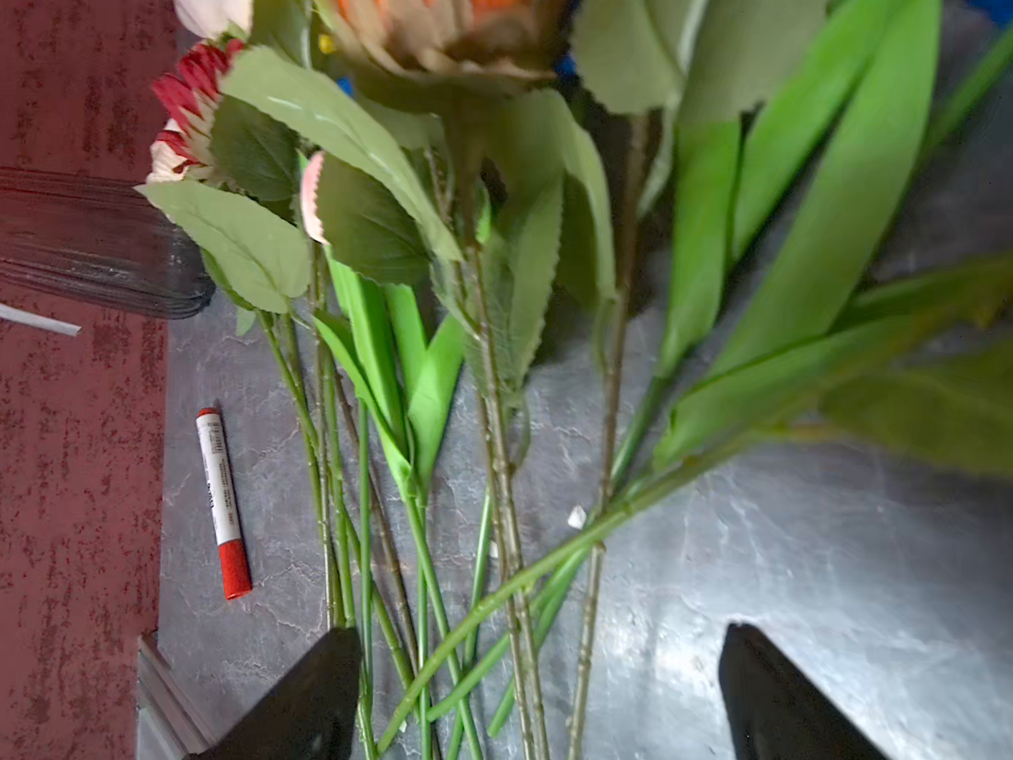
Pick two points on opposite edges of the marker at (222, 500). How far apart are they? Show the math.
True size: about 14.3 cm
Edge pixels: (206, 408), (239, 597)
Apparent size = sqrt((239 - 206)^2 + (597 - 408)^2) = 192 px
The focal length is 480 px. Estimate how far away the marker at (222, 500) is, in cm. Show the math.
Distance from the camera = focal length * true size / apparent size = 480 * 14.3 / 192 = 35.8 cm
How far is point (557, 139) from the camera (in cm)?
14.7
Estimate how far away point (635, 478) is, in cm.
17.1
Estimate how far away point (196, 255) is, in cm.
39.6
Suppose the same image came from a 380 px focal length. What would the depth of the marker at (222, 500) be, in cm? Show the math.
Distance from the camera = focal length * true size / apparent size = 380 * 14.3 / 192 = 28.3 cm
